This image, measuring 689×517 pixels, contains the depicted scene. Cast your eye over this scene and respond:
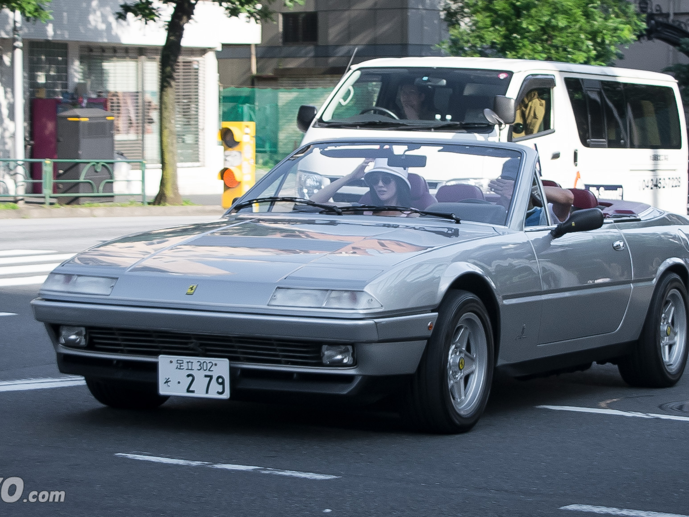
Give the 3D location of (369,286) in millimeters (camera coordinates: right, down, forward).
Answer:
(106, 115, 5453)

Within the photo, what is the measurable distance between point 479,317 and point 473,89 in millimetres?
7484

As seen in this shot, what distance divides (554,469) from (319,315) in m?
1.15

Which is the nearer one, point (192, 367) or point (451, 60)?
point (192, 367)

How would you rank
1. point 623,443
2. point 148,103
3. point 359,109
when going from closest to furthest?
1. point 623,443
2. point 359,109
3. point 148,103

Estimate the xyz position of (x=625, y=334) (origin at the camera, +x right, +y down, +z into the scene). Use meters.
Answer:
(1.61, 0.43, 7.51)

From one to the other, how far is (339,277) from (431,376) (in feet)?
2.09

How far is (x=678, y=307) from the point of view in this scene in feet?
26.7

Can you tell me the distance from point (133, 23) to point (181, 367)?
28.1 meters

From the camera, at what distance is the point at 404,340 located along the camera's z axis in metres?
5.58

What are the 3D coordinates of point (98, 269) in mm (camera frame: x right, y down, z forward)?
(-1100, 48, 5898)

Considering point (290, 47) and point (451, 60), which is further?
point (290, 47)

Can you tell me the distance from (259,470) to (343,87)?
8.90 metres

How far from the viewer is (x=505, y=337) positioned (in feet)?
20.8

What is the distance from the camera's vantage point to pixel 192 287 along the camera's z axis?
18.3ft

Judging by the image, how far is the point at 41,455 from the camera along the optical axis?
5.35 m

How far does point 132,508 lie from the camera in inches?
175

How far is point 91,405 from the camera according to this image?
6742mm

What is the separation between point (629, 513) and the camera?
4.60m

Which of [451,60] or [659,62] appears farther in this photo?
[659,62]

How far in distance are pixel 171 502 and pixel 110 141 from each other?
25019mm

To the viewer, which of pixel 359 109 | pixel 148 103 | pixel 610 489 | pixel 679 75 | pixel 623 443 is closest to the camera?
pixel 610 489

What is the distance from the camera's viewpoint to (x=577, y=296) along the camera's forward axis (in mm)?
6922
